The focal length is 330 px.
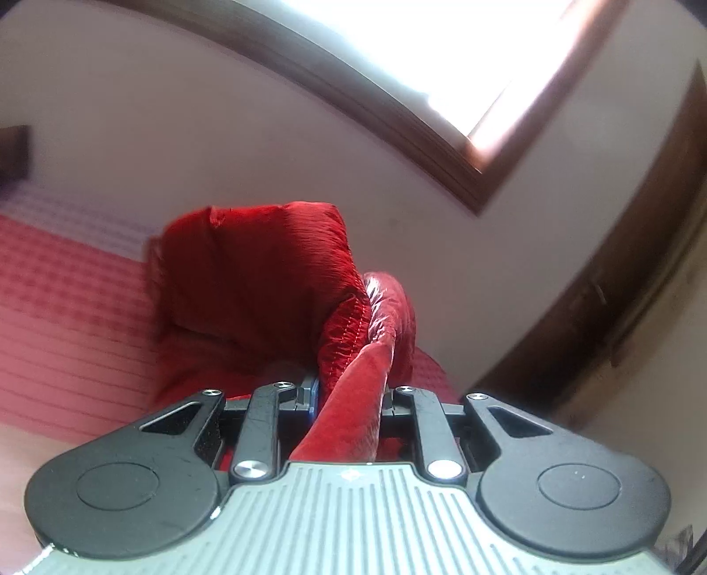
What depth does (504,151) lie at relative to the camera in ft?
1.87

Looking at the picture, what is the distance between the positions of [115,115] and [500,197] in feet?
2.47

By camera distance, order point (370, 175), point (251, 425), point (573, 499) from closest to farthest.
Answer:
1. point (573, 499)
2. point (251, 425)
3. point (370, 175)

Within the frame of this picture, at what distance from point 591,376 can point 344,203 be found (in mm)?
1160

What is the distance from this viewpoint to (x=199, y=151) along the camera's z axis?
1.435ft

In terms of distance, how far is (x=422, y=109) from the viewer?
546 millimetres

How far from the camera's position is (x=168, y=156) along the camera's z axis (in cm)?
42.2

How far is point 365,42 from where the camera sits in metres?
0.46

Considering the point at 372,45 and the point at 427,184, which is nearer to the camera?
the point at 372,45

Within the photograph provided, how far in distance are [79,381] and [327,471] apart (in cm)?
29.9

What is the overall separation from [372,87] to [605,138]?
0.63 m

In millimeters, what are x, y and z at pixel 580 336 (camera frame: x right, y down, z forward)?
(846, 156, 992)

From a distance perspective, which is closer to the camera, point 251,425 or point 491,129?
point 251,425

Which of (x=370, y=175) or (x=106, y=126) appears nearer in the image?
(x=106, y=126)

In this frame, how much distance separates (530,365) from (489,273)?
48.0 cm

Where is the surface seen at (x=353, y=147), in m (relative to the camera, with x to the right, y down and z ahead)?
(0.002, -0.253, 0.523)

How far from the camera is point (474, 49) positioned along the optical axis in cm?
49.4

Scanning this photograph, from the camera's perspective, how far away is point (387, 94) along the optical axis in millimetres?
485

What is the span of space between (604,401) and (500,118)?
1306 millimetres

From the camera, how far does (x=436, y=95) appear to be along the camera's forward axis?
0.54m

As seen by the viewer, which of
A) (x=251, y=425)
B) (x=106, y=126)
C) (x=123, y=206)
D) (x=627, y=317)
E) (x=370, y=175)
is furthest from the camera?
(x=627, y=317)

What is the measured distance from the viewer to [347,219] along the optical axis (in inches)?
23.47

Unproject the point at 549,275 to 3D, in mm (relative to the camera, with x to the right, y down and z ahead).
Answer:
(548, -53, 794)
